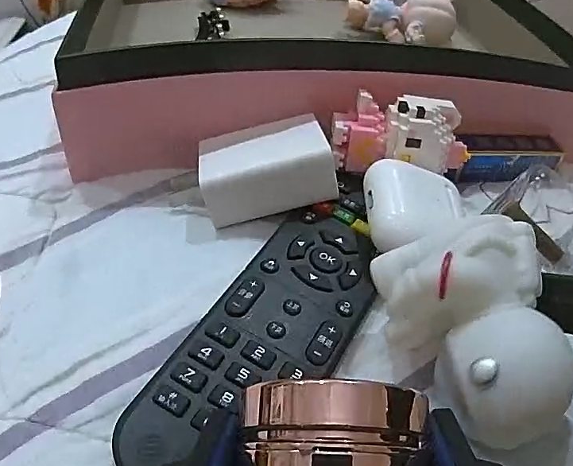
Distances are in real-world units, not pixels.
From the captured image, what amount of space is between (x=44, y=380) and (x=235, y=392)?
6.3 cm

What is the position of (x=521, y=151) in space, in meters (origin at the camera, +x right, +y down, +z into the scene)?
(0.115, -0.043, 0.220)

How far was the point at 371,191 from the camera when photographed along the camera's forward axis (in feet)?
0.57

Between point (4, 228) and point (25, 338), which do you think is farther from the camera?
point (4, 228)

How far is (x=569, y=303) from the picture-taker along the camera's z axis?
0.13m

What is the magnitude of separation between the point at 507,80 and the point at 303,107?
0.321 ft

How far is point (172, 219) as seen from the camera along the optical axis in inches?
7.40

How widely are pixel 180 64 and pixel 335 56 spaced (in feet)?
0.20

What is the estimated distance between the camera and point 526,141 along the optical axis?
227 millimetres

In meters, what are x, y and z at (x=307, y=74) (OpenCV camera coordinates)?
(0.007, -0.064, 0.190)

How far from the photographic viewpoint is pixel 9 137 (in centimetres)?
21.8

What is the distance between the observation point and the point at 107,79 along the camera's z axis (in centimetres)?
17.4

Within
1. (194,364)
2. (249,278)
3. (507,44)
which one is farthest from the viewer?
(507,44)

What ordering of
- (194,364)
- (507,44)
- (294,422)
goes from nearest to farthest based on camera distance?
(294,422) → (194,364) → (507,44)

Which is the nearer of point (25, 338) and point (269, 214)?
point (25, 338)

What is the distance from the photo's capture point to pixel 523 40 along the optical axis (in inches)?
11.69

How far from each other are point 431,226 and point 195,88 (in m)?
0.10

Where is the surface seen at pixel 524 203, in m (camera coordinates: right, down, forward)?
(0.113, -0.016, 0.215)

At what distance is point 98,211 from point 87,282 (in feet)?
0.12

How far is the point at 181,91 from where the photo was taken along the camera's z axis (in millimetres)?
184

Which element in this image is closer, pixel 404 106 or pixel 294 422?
pixel 294 422

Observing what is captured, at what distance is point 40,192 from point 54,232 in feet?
0.09

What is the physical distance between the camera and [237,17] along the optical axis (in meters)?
0.33
